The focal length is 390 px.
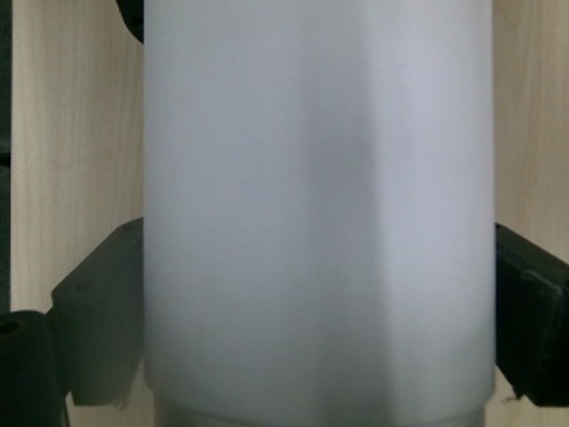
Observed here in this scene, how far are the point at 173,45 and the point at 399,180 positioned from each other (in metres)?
0.04

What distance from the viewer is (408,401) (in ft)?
0.21

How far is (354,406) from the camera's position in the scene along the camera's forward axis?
6.3cm

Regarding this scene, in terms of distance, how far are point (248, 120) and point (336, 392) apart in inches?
1.81

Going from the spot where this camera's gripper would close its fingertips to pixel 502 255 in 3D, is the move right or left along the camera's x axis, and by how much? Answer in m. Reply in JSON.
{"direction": "right", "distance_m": 0.040}

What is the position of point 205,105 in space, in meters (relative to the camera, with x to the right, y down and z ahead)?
(-0.013, -0.018, 0.062)

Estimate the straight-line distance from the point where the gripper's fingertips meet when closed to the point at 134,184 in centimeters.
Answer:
11.4

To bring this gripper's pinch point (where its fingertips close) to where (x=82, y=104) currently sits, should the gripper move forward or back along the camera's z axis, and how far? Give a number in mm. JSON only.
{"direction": "forward", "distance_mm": 76}

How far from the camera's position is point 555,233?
0.694 ft

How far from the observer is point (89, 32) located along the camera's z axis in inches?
7.50

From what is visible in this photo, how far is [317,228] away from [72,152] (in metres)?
0.17

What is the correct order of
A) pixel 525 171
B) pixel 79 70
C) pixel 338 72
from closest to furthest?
pixel 338 72, pixel 79 70, pixel 525 171

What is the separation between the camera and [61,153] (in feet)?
0.61

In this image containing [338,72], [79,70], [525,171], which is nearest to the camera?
[338,72]

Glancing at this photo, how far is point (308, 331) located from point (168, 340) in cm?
2.7

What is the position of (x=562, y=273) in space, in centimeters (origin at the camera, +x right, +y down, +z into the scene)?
(5.2, 1.1, 7.4)

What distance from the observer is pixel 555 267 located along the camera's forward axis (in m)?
0.07

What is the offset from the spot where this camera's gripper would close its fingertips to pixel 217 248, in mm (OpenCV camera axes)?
(-15, -1, -49)

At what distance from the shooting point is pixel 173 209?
67 millimetres

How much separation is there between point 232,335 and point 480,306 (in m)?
0.04

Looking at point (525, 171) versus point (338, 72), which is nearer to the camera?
point (338, 72)

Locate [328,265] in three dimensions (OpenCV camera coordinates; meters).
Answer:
(0.007, 0.008, 0.061)

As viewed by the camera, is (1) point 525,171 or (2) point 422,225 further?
(1) point 525,171

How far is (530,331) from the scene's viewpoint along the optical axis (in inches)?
2.90

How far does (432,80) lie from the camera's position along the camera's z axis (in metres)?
0.06
